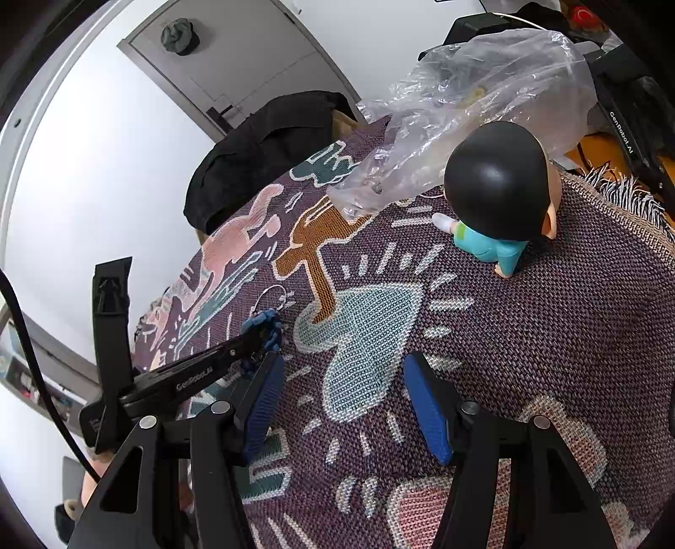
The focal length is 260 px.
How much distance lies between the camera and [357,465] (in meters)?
0.127

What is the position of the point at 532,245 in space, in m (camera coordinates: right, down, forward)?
(0.125, -0.030, 0.135)

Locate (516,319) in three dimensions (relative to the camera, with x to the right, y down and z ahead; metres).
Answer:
(0.098, 0.016, 0.121)

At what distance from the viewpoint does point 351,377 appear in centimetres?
16.6

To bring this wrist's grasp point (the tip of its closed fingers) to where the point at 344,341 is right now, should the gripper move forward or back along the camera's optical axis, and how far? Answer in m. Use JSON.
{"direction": "forward", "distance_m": 0.057}

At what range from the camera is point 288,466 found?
0.149 meters

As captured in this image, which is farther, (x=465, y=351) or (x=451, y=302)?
(x=451, y=302)

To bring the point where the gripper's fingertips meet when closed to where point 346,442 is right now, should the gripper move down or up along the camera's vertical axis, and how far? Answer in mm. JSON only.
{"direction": "down", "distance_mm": 57}

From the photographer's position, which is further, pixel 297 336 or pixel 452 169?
pixel 297 336

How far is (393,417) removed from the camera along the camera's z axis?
134 mm

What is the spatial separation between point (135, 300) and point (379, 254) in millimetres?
2251

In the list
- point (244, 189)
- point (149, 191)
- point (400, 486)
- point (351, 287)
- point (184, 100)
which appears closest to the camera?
point (400, 486)

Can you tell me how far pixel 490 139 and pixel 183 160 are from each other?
1732mm

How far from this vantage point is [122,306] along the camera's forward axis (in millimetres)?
122

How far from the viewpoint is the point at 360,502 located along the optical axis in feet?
0.360

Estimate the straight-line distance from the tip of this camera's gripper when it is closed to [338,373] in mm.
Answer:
49

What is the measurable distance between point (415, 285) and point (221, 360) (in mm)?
144

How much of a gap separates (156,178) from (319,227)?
1630mm

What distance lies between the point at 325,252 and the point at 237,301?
0.460 feet

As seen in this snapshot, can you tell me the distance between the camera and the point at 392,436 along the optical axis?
0.128 m

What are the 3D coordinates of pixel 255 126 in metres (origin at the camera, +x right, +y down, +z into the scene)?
(-0.216, -0.411, 0.531)

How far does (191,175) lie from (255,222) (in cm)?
136.2

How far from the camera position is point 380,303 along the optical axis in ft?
0.611

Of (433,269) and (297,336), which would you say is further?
(297,336)

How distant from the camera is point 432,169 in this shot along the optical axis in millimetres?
157

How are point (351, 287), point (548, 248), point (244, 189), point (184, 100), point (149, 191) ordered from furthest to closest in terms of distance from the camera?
1. point (149, 191)
2. point (184, 100)
3. point (244, 189)
4. point (351, 287)
5. point (548, 248)

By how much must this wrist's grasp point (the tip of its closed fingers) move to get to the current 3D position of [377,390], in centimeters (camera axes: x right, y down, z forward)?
(2.1, 2.5, 2.1)
